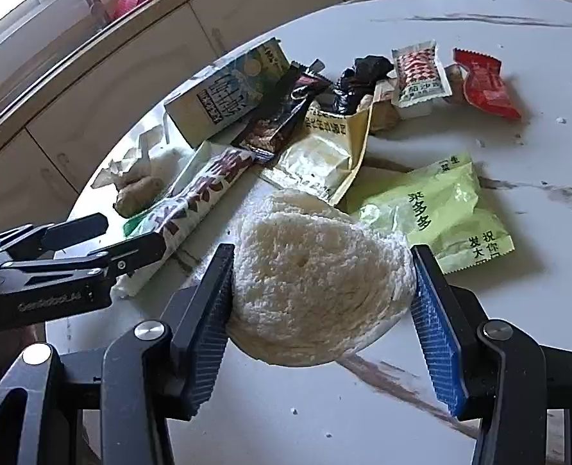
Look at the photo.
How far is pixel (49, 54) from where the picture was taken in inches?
38.1 inches.
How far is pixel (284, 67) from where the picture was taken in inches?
13.3 inches.
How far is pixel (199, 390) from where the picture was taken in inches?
3.2 inches.
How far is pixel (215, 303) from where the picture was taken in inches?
3.8 inches.
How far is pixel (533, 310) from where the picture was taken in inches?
5.7 inches.
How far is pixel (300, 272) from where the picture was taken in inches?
4.2 inches.
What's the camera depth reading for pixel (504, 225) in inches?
6.9 inches.
